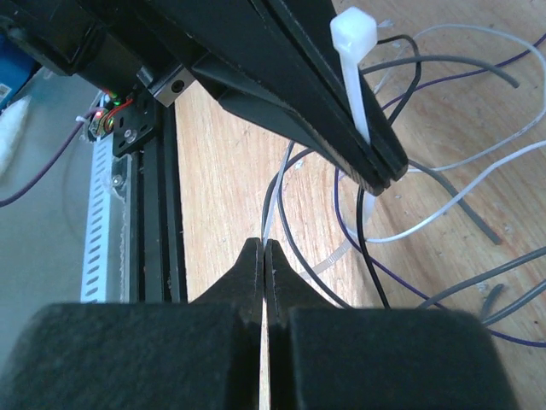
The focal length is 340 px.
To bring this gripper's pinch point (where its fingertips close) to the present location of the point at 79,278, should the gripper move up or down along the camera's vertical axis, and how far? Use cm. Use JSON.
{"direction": "down", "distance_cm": 5.3}

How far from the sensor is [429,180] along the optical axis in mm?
188

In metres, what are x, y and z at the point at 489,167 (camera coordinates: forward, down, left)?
(0.174, -0.021, -0.112)

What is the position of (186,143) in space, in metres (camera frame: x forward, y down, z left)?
(0.320, -0.060, 0.085)

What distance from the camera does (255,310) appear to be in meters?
0.074

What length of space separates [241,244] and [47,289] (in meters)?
0.257

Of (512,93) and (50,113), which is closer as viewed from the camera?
(512,93)

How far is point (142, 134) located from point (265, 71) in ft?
0.963

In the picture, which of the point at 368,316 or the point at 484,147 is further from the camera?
the point at 484,147

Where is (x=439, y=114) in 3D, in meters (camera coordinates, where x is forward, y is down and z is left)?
(0.198, -0.055, -0.098)

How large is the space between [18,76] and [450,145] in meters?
0.737

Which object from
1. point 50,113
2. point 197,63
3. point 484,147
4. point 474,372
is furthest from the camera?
point 50,113

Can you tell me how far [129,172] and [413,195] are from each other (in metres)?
0.281

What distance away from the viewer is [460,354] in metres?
0.031

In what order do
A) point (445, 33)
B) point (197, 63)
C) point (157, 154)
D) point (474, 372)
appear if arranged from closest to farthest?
point (474, 372)
point (197, 63)
point (445, 33)
point (157, 154)

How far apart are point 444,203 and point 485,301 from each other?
0.171 feet

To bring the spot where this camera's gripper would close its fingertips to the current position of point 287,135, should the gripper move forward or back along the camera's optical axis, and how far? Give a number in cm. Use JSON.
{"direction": "back", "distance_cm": 2.3}

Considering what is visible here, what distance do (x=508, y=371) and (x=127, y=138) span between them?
36.5 centimetres

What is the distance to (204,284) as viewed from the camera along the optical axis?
0.248 metres

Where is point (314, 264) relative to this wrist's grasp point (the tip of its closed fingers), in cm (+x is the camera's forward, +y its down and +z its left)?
(5.8, 1.7, -3.0)

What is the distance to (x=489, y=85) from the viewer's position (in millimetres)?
189

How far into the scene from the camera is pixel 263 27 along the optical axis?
84 millimetres

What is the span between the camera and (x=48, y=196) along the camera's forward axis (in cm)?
43.5

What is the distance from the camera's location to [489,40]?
0.649ft

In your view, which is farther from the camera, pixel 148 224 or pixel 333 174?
pixel 148 224

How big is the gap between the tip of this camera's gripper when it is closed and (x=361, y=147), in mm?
69

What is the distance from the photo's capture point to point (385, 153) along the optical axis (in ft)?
0.329
